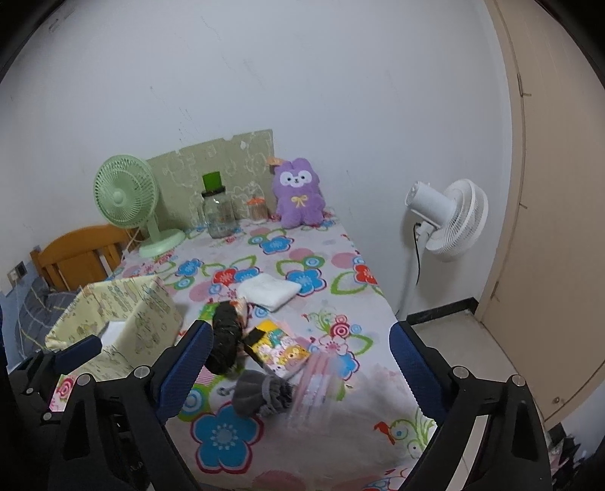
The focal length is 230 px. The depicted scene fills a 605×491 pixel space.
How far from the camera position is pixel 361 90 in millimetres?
580

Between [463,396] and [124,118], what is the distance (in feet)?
3.212

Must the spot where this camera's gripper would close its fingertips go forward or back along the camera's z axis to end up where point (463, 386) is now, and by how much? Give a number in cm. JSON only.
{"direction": "back", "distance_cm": 7.4}

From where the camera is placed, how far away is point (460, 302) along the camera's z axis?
111.9cm

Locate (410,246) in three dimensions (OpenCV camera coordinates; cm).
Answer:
(44.8, -5.0, 87.8)

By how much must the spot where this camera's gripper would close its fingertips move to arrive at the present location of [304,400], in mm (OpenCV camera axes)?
(3, 112, 83)

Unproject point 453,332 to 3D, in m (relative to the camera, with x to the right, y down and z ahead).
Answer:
(0.853, 0.412, 1.054)

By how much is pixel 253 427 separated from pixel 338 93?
813 millimetres

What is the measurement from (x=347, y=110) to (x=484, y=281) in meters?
1.176

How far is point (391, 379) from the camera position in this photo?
229mm

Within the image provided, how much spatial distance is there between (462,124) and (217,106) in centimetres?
88.9

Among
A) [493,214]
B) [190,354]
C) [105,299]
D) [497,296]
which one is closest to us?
[190,354]

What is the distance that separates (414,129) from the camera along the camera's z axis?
2.132 feet

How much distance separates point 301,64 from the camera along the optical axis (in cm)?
52.7

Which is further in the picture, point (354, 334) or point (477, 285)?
point (477, 285)

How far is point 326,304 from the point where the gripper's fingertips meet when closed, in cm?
23.6

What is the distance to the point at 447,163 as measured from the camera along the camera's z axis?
0.712m

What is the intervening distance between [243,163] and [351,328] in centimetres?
59.9

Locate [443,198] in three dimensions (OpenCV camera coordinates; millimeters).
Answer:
(439, -186, 602)

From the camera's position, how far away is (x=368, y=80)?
560mm

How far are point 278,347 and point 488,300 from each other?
129.0 centimetres

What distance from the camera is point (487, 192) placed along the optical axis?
77.5 cm

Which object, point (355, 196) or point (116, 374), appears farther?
point (355, 196)

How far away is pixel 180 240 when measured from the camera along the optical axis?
2.186 feet

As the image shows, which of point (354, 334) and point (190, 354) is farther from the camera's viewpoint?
point (354, 334)

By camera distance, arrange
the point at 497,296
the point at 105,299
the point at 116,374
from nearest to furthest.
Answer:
1. the point at 116,374
2. the point at 105,299
3. the point at 497,296

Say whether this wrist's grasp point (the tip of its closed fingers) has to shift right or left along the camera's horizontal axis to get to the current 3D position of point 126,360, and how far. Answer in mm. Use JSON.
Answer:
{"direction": "left", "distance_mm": 199}
